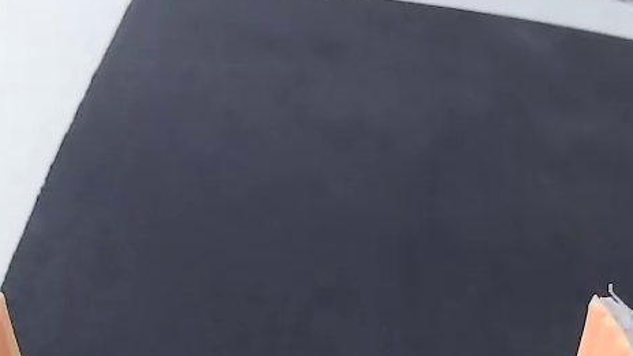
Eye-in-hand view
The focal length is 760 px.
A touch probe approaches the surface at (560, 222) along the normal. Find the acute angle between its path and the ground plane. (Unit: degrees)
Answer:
90°
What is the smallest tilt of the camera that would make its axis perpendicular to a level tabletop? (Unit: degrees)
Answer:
52°
